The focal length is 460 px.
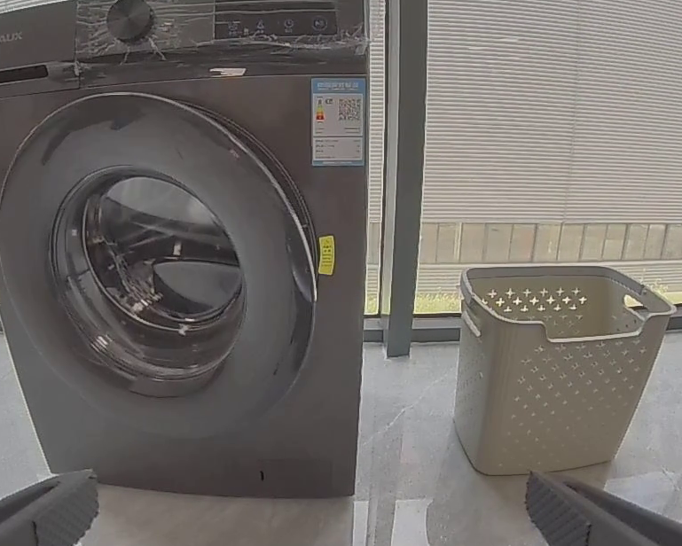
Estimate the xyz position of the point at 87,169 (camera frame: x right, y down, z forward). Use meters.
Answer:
(-0.340, -0.137, 0.555)

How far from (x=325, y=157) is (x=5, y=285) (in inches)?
20.72

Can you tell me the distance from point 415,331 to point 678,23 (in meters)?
1.202

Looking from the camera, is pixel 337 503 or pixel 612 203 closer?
pixel 337 503

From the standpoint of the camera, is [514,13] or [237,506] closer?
[237,506]

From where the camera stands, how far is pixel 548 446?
813 mm

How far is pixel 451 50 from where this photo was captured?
1076 millimetres

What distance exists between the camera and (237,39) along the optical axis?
49.7 cm

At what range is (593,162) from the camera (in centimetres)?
121.3

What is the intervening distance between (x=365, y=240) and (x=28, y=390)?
0.626 m

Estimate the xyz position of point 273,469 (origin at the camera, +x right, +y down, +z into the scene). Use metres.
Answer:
(-0.111, 0.337, 0.752)

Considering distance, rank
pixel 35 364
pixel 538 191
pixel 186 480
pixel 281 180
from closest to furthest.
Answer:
pixel 281 180, pixel 35 364, pixel 186 480, pixel 538 191

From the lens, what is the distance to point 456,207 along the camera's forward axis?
1234 millimetres

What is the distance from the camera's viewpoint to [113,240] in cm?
62.1

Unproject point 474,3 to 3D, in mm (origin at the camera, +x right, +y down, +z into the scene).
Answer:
(345, -673, 1033)

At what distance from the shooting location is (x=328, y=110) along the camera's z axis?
543mm

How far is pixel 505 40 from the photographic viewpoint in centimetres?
107.3

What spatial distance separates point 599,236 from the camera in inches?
51.11

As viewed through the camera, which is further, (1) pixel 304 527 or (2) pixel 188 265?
(1) pixel 304 527

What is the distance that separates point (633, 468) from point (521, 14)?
109.5 cm

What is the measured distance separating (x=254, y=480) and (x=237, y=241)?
43.7 centimetres

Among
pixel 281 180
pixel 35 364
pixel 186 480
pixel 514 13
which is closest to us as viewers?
pixel 281 180

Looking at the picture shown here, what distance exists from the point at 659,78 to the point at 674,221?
1.481 feet
